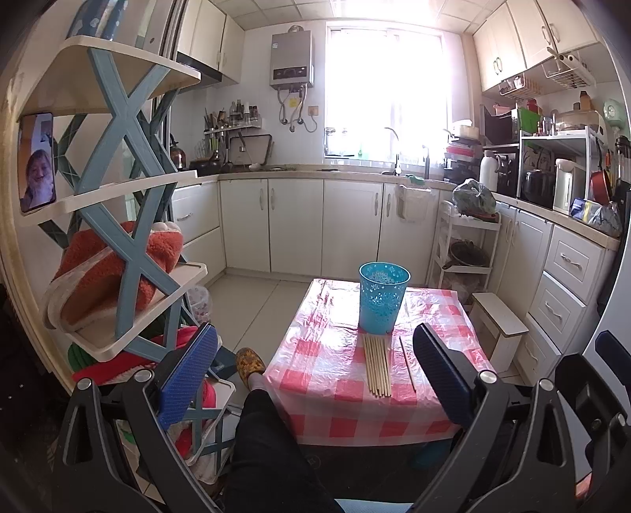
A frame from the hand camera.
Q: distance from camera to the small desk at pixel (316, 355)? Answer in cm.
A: 52.6 cm.
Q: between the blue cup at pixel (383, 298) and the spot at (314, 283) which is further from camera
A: The spot at (314, 283).
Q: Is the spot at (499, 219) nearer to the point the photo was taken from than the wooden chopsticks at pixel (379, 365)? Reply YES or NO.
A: NO.
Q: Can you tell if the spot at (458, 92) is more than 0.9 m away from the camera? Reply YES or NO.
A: YES.
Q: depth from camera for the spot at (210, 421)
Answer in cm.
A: 41.4 cm.
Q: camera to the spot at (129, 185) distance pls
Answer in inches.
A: 8.0 in.
